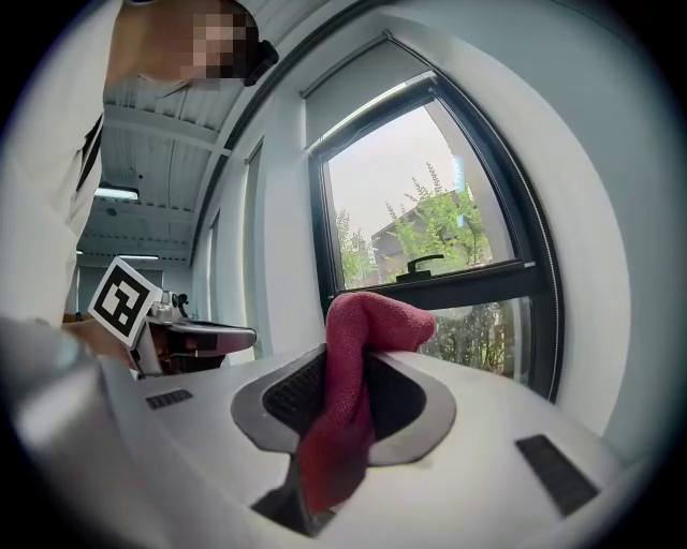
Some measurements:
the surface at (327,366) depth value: 9.5cm
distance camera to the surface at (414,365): 6.9cm
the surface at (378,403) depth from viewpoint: 7.9cm
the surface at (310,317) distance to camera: 60.1cm
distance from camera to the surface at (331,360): 9.4cm
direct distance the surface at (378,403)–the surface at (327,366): 3.9cm
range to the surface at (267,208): 53.2cm
